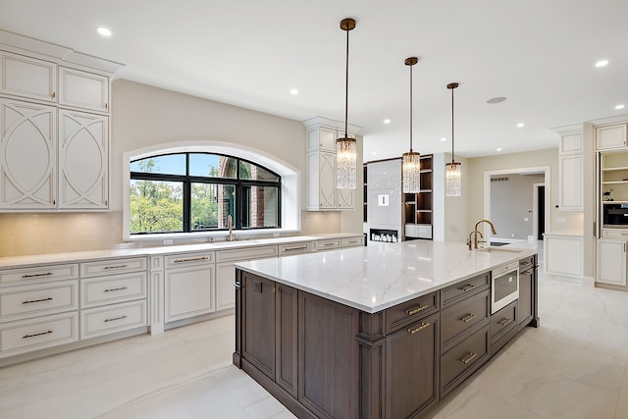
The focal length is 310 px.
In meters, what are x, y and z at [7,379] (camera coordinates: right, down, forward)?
(-2.41, 1.33, 2.47)

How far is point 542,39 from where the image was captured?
8.84 ft

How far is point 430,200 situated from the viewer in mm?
8438

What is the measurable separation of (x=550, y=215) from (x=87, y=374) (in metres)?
8.54

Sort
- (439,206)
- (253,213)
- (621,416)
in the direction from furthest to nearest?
(439,206), (253,213), (621,416)

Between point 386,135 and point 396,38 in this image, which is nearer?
point 396,38

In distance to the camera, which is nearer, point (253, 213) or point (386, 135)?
point (253, 213)

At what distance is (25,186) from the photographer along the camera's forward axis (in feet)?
9.23

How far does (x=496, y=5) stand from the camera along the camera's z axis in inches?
88.5

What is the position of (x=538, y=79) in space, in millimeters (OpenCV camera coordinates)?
(2534, -1464, 3549)

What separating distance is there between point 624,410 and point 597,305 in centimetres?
286

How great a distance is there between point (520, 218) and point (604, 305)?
300 inches

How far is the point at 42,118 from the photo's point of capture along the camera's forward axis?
290cm

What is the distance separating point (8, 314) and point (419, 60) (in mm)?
4327

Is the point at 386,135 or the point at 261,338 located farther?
the point at 386,135

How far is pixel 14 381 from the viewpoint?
244 centimetres

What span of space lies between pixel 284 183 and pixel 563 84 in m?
3.99

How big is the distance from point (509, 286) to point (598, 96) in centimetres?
305

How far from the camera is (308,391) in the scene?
196 centimetres

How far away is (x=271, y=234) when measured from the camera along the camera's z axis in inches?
194

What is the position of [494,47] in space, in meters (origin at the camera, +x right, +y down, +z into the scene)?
(1.63, -1.47, 2.85)

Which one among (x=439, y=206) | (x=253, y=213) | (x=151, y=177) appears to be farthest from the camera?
(x=439, y=206)

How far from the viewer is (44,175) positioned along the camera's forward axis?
291 centimetres
